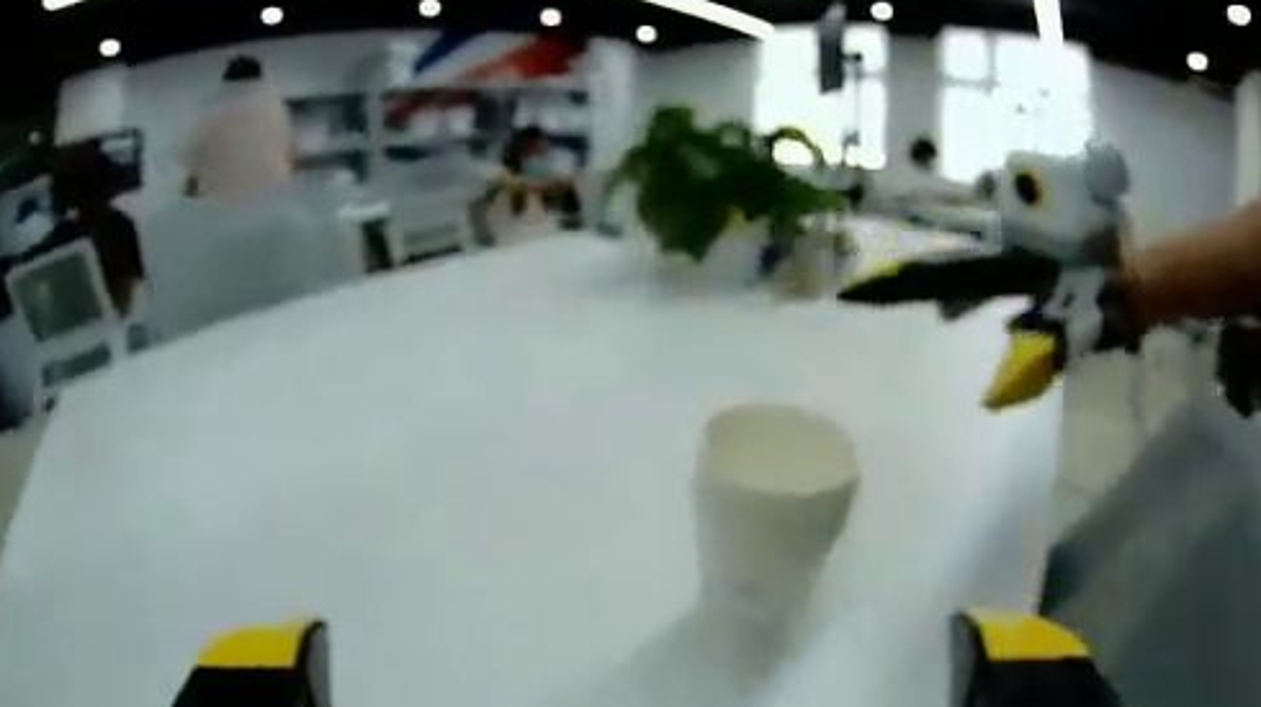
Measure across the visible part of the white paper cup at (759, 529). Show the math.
Real size ≈ 9.6 cm
Edge pixels: (736, 608), (796, 408)
Apparent size = √((796 − 736)² + (608 − 408)²) = 209 px
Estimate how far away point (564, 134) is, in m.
5.808
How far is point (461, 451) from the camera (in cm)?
43.9
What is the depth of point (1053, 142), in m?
3.513
